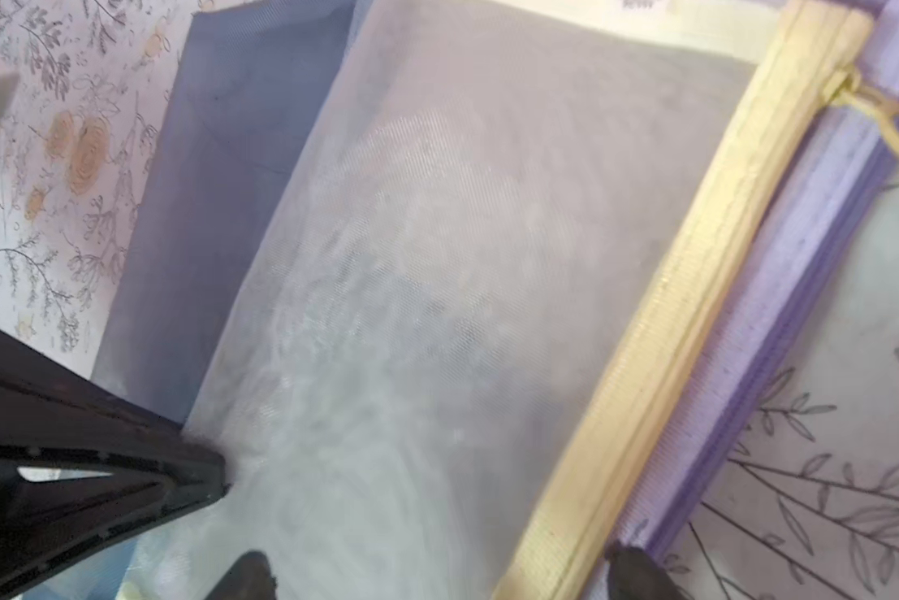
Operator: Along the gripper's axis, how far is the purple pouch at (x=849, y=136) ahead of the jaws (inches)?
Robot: approximately 1.5 inches
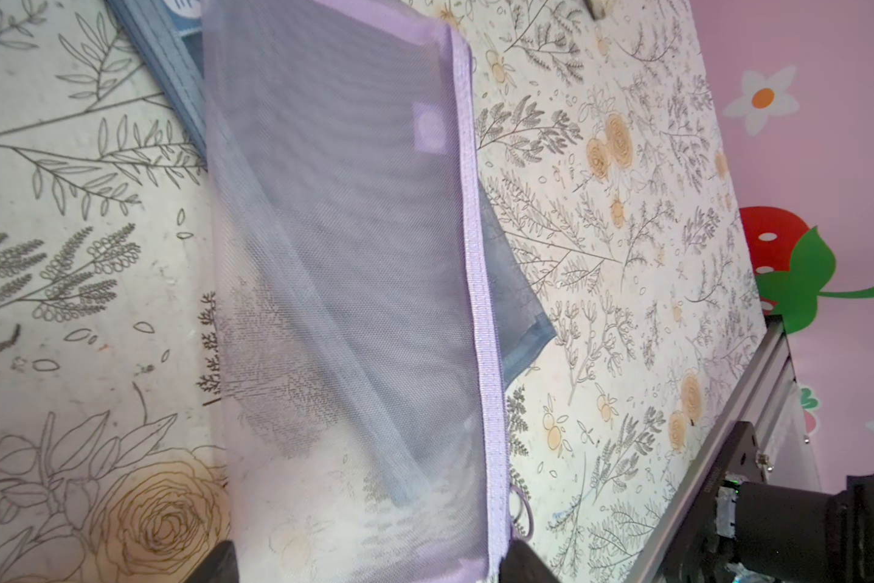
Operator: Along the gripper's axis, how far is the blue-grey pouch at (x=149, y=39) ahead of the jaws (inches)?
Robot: approximately 3.4 inches
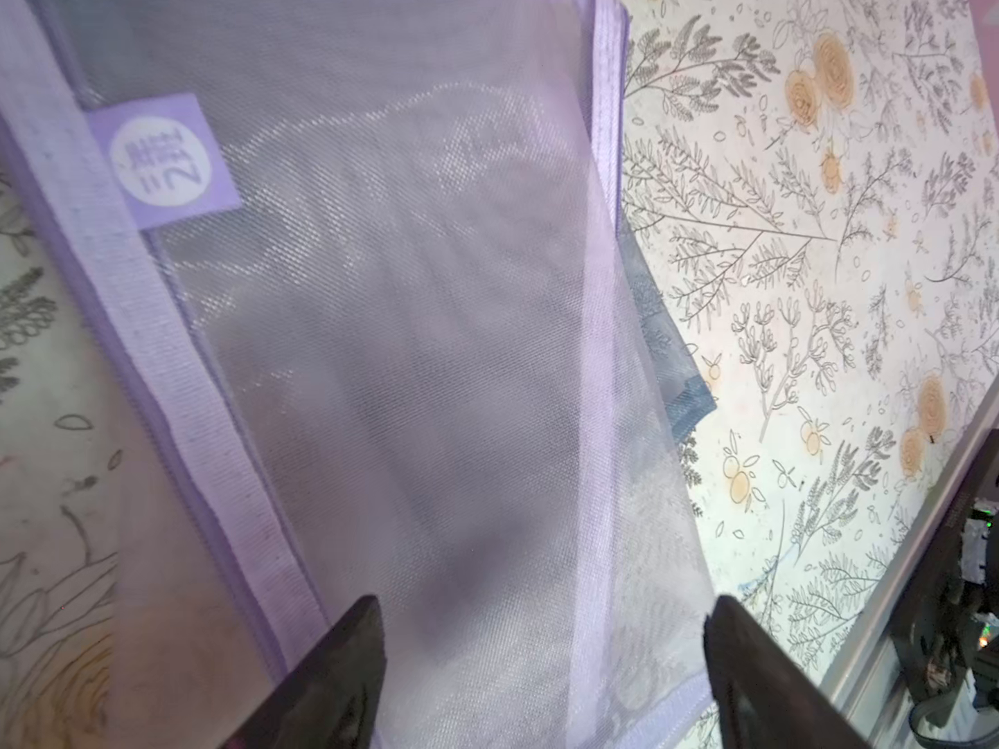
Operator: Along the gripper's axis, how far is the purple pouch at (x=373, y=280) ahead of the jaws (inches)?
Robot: approximately 2.1 inches
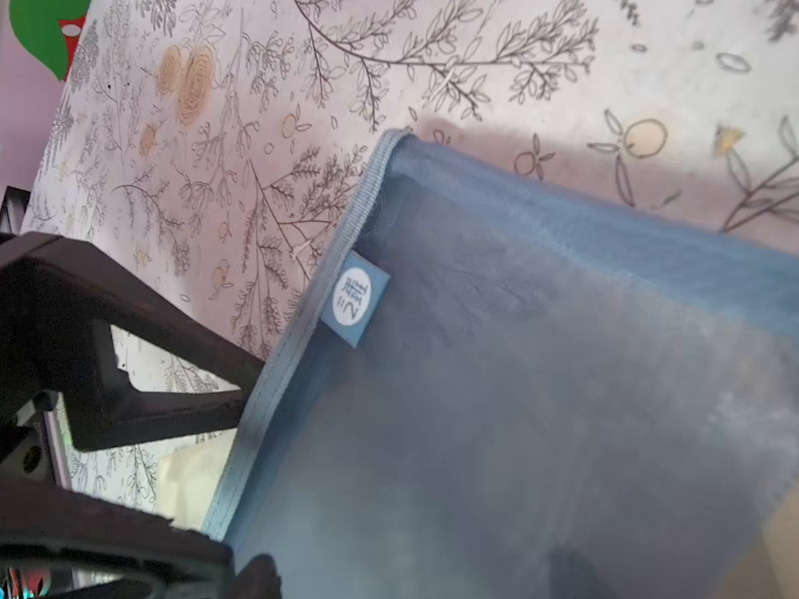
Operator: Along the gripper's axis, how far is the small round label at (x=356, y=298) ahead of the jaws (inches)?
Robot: approximately 2.6 inches
